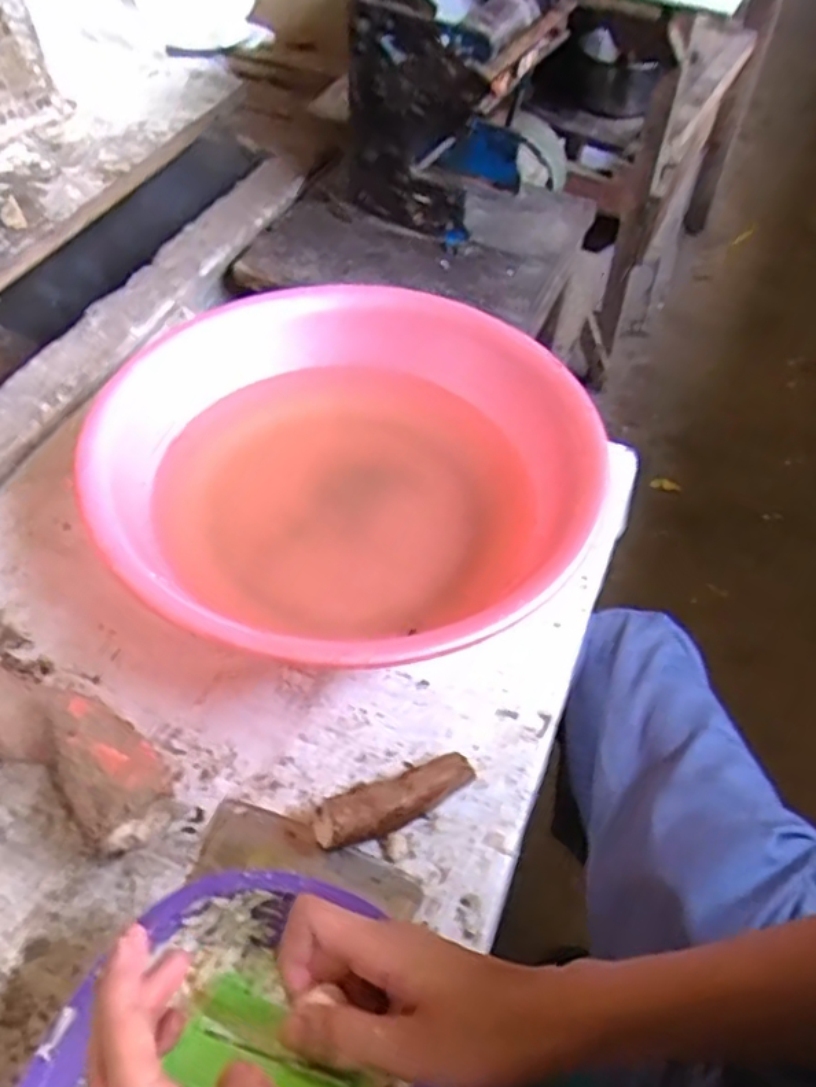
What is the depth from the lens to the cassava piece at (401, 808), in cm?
57.3
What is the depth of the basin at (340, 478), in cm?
70.2
